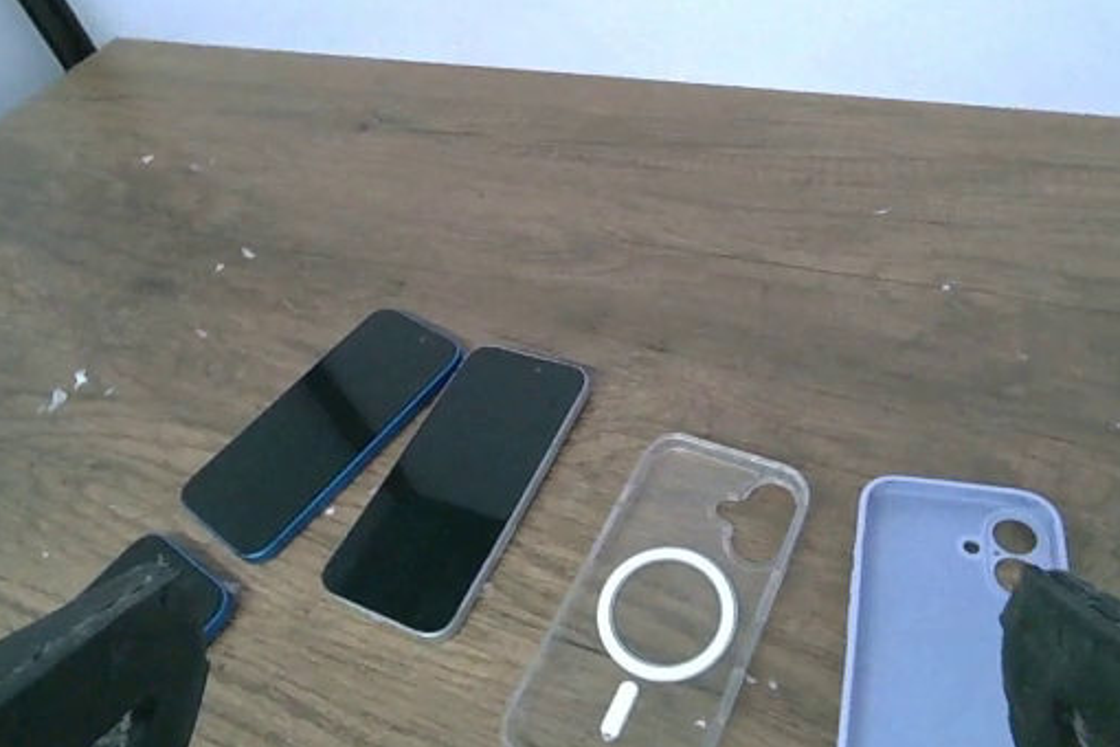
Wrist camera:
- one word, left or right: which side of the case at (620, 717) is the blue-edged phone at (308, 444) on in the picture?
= left
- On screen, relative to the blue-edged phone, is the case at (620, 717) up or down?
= down
